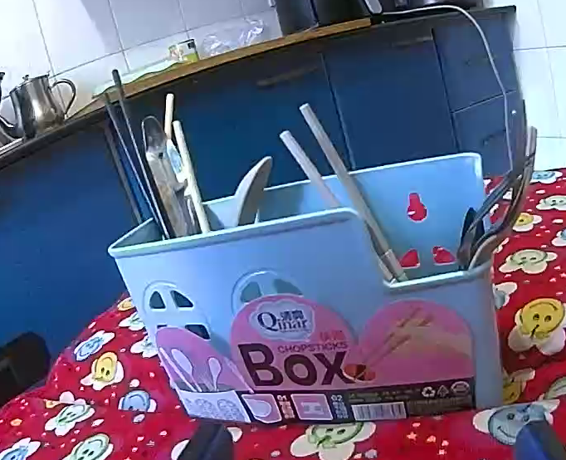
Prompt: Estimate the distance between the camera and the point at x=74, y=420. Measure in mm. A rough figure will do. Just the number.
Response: 320

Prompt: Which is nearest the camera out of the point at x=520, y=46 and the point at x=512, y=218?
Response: point at x=512, y=218

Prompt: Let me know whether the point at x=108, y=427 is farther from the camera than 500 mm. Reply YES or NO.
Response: NO.

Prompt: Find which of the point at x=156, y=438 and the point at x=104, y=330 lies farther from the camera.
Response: point at x=104, y=330

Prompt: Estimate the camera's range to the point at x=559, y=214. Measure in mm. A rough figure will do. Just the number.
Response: 369

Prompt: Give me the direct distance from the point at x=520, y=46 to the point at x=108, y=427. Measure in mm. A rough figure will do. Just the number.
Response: 1557

